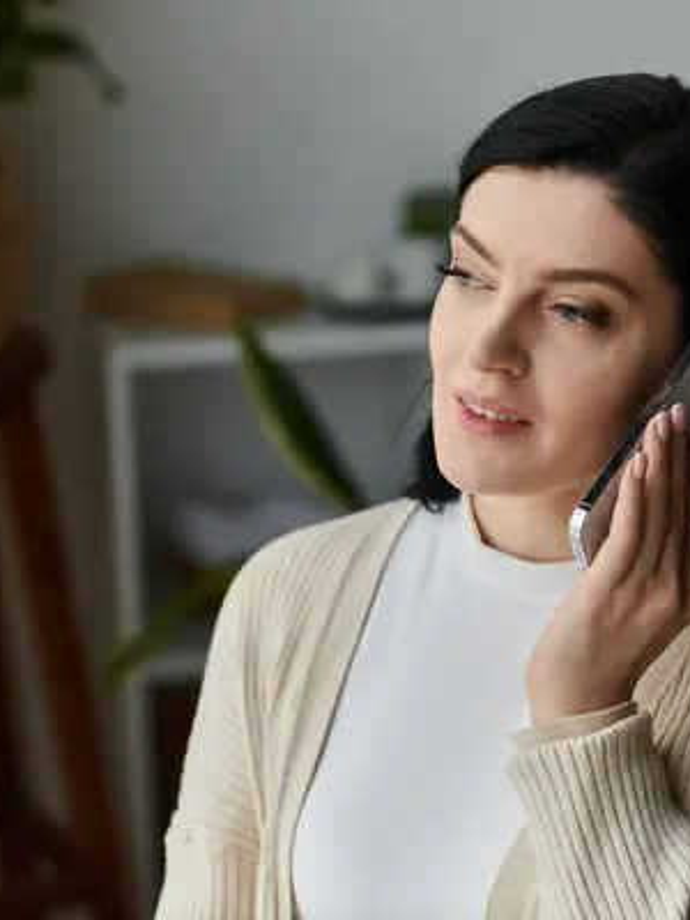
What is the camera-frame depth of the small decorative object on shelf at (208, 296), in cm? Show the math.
Edges: (83, 286), (305, 307)
Physical span across the view ~ 26.4 cm
Span in the image = sqrt((305 - 83)**2 + (307 - 286)**2) = 223 px
Focal length ~ 2250 px
Distance from the camera = focal length * physical span / span in the image = 2250 * 26.4 / 223 = 266.4 cm
